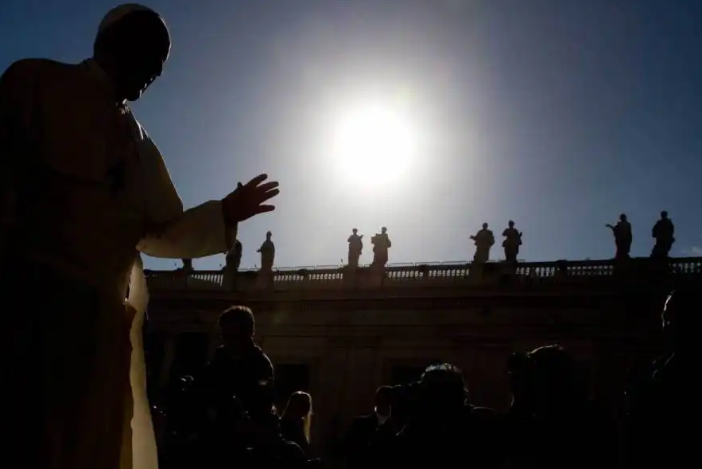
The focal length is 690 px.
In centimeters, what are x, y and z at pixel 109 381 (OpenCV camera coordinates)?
(-73, 44, 208)

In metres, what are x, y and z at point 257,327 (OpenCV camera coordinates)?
(-3.45, 3.45, 25.57)

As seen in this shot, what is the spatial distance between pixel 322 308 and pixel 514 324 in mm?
6991

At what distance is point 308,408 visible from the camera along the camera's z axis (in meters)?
6.70

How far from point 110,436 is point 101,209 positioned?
0.69 meters

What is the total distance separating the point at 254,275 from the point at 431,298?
779 cm

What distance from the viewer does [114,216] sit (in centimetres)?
219

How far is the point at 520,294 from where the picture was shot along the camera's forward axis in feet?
69.8

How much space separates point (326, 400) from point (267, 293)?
15.9ft

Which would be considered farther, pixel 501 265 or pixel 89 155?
pixel 501 265

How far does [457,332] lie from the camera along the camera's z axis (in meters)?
22.0

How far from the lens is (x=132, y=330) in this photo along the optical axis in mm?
2274

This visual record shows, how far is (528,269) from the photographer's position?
21851 millimetres

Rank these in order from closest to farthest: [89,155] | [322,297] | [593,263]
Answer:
[89,155] < [593,263] < [322,297]

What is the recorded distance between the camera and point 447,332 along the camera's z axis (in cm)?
2225

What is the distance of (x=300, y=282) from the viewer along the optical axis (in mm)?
25957

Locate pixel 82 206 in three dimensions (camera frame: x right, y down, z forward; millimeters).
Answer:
(-818, -85, 2088)

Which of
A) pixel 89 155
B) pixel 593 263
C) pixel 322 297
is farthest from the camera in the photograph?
pixel 322 297

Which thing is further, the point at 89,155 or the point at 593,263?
the point at 593,263

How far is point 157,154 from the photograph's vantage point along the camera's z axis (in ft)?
8.39

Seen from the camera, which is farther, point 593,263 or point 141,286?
point 593,263

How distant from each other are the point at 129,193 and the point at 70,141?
0.27 metres

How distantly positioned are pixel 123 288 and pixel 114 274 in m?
0.07
